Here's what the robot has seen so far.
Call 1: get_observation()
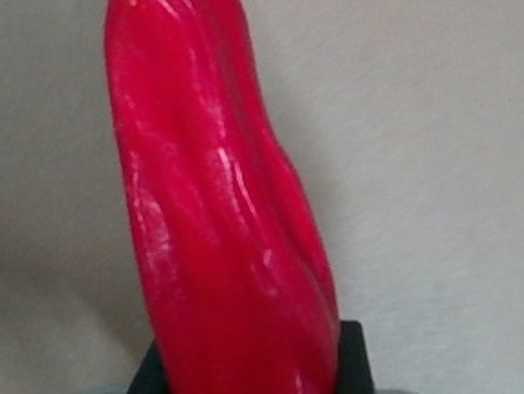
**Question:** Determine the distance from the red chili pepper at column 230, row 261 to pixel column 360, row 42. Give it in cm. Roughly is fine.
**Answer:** 7 cm.

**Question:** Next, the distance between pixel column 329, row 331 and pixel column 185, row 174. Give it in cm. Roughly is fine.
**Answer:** 4 cm.

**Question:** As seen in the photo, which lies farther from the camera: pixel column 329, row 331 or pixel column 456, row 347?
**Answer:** Pixel column 456, row 347.

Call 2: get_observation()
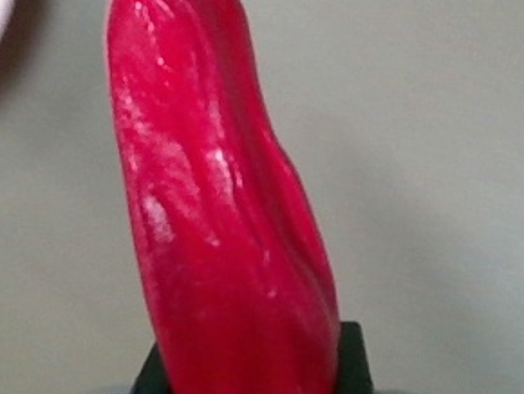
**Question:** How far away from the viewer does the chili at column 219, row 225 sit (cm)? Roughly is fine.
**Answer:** 12 cm.

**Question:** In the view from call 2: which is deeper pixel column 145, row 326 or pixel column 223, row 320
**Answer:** Pixel column 145, row 326.

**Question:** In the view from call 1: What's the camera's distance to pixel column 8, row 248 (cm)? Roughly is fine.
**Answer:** 16 cm.

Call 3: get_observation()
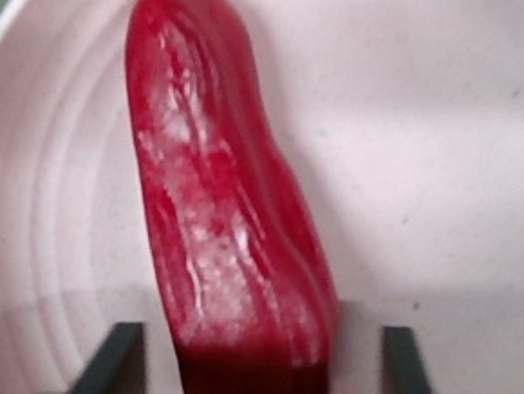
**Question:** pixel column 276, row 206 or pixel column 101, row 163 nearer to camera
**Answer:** Pixel column 276, row 206.

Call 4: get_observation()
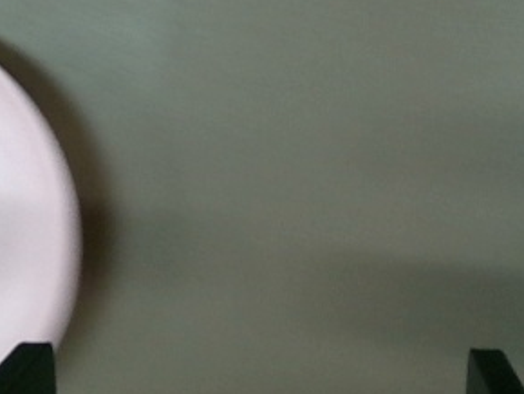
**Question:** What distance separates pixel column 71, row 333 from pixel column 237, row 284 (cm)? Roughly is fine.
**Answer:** 8 cm.

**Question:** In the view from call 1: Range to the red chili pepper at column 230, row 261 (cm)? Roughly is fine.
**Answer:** 12 cm.

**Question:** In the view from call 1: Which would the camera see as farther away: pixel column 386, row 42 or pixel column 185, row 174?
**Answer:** Pixel column 386, row 42.

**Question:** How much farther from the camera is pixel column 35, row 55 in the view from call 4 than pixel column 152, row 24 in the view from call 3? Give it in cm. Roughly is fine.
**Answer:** 18 cm.

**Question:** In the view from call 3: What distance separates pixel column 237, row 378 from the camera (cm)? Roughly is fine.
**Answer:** 15 cm.

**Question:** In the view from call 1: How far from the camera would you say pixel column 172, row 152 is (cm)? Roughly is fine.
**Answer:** 12 cm.

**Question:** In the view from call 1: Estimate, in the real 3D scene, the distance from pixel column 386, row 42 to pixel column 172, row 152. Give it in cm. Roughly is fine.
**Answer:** 7 cm.

